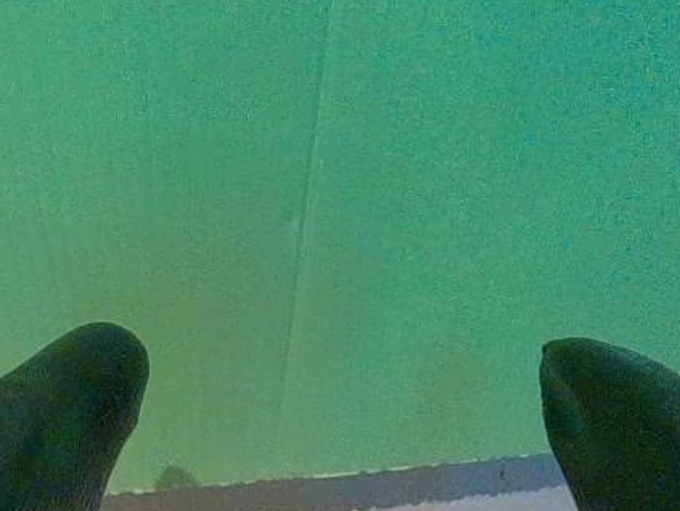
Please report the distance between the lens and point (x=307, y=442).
172 mm
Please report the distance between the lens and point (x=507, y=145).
139 mm
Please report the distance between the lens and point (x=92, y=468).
78 mm
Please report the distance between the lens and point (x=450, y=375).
169 mm
